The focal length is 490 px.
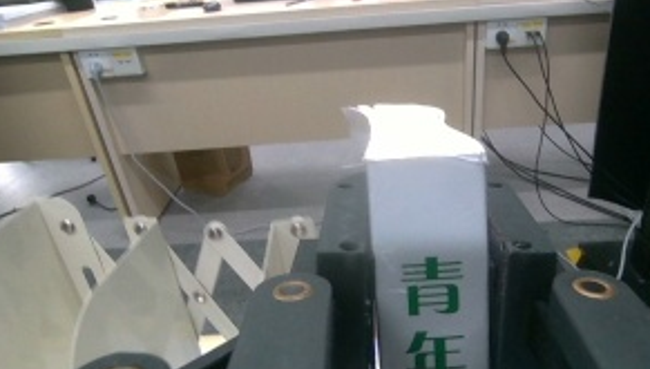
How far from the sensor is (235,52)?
56.71 inches

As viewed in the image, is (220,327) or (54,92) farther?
(54,92)

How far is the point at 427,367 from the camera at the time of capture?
82 millimetres

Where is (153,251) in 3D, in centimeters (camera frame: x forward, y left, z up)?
(30.2, 10.2, -4.0)

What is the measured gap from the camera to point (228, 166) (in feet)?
6.531

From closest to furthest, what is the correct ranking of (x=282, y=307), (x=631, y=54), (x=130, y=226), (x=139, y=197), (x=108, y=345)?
1. (x=282, y=307)
2. (x=108, y=345)
3. (x=130, y=226)
4. (x=631, y=54)
5. (x=139, y=197)

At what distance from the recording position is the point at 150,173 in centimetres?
179.5

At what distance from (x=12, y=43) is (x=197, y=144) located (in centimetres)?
56.8

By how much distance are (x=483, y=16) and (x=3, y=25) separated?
4.565 ft

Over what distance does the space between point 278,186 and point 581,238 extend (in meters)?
1.152

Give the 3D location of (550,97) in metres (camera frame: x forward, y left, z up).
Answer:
(1.434, -0.697, 0.270)

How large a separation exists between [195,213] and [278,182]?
1.162ft

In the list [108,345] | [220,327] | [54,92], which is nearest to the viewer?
[108,345]

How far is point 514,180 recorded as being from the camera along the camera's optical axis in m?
1.816

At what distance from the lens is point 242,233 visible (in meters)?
1.745

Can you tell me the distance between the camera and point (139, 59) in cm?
146.4

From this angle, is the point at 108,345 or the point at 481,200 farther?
the point at 108,345

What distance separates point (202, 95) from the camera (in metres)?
1.520

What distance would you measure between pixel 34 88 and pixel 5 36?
6.12 inches

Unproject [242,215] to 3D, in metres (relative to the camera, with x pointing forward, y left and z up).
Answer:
(1.843, 0.302, -0.116)

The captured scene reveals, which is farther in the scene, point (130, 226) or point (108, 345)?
point (130, 226)

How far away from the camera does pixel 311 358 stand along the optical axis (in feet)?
0.187

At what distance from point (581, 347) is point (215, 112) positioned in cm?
155.5
